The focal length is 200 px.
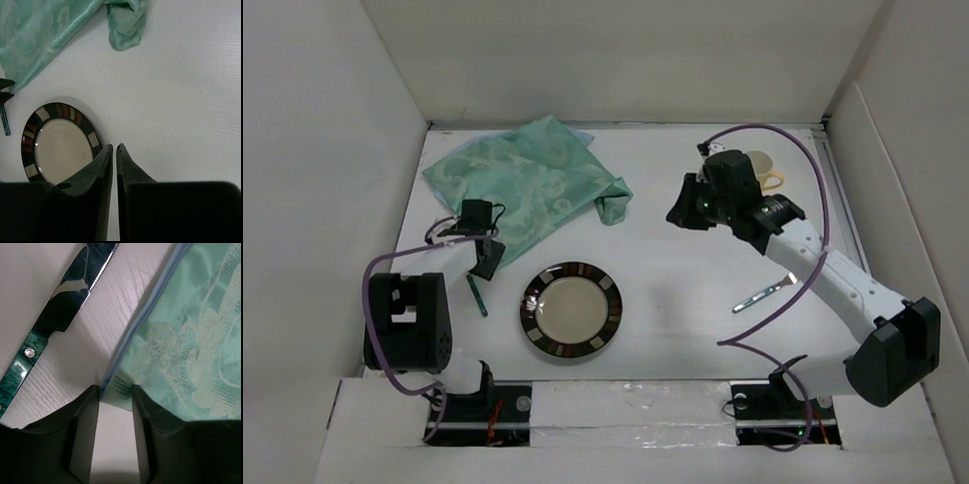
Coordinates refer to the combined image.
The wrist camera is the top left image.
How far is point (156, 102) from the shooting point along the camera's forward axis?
32.1 centimetres

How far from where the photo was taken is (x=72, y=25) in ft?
1.179

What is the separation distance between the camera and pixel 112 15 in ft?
0.998

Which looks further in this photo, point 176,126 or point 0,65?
point 0,65

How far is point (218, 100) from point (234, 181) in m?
0.120

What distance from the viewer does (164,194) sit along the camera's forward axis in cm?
3.2

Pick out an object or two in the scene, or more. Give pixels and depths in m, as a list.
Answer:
- plate [63,148]: 0.417 m

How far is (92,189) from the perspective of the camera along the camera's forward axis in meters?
0.068

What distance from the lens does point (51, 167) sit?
0.435 m

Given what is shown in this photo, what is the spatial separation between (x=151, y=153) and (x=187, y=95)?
0.366 ft

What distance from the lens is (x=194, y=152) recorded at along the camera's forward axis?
0.302 m

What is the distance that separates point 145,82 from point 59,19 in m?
0.222

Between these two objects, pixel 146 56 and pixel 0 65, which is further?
pixel 0 65

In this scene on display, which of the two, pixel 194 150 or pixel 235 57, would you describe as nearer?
pixel 235 57

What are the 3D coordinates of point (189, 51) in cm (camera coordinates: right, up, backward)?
(10.1, 10.2, -29.1)

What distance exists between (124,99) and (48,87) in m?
0.183

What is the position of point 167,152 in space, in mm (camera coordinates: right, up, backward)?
(76, -52, -322)

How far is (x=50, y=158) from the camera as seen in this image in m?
0.435
